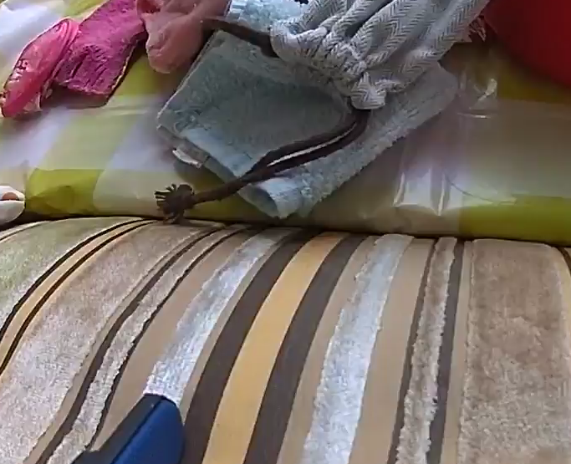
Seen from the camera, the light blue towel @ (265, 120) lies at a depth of 8.3 inches.
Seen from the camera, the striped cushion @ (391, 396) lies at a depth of 4.4 inches.
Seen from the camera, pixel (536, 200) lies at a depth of 6.9 inches.
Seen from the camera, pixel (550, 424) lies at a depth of 3.9 inches.
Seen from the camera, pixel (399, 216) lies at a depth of 7.5 inches.
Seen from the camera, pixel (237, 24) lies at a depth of 7.4 inches.
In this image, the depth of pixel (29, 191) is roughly 10.3 inches.
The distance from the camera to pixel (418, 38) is 7.4 inches.
